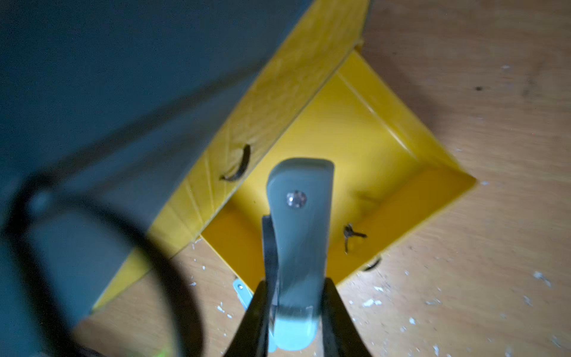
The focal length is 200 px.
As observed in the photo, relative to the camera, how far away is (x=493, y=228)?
0.183 metres

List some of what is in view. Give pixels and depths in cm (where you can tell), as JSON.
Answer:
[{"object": "pulled-out yellow drawer", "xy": [385, 130], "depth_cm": 19.0}, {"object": "grey-green fruit knife", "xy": [299, 247]}]

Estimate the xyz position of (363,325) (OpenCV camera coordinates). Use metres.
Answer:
(0.085, 0.155, 0.225)

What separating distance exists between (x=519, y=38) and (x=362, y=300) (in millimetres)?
261

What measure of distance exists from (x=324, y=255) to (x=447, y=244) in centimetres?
18.7

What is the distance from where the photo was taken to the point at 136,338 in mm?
312

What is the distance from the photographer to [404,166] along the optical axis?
191mm

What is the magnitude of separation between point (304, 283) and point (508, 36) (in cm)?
24.0

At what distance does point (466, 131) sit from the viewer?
177mm

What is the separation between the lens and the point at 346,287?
223mm

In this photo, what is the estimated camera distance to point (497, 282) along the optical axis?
189 millimetres

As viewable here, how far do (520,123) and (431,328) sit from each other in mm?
201

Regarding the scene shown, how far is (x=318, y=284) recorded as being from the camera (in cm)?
7.9

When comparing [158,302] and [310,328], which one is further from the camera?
[158,302]

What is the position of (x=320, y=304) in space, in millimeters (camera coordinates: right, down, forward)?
(14, 49, 83)

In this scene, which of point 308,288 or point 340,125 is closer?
point 308,288

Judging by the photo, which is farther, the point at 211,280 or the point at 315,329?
the point at 211,280

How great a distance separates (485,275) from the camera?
0.625ft
